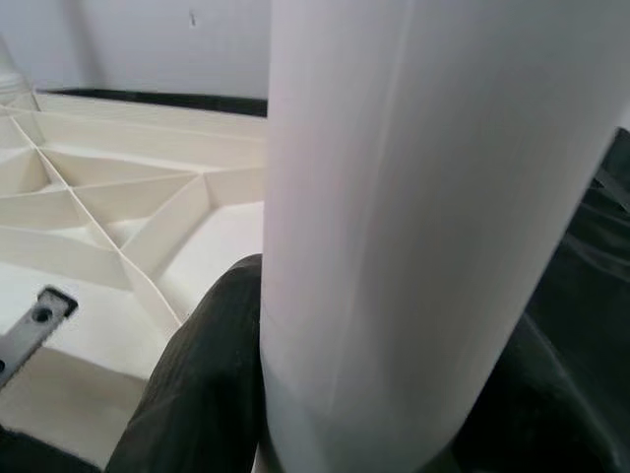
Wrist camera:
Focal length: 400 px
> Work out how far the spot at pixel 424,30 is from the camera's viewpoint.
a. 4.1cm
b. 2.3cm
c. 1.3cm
a. 4.1cm
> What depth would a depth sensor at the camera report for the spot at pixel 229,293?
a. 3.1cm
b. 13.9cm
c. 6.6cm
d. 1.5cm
c. 6.6cm
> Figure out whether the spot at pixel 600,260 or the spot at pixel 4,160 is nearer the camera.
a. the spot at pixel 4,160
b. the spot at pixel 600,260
b. the spot at pixel 600,260
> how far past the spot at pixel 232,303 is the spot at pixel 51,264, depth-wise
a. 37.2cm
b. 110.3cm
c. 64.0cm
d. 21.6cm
d. 21.6cm
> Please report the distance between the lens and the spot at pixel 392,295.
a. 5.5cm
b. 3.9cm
a. 5.5cm
